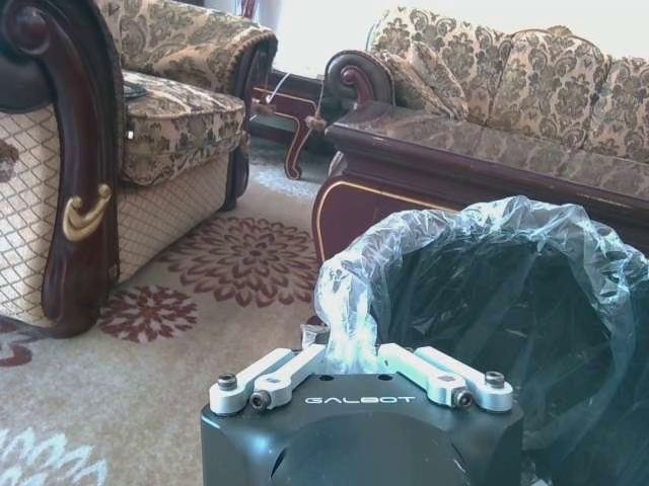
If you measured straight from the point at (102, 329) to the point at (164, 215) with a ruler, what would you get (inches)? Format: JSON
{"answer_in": 12.7}
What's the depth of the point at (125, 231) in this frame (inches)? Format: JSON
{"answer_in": 33.8}
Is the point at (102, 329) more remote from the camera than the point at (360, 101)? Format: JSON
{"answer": false}
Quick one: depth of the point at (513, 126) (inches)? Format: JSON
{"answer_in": 84.8}
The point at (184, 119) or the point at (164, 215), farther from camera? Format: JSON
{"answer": "point at (164, 215)"}
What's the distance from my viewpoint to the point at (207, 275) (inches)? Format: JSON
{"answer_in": 43.0}
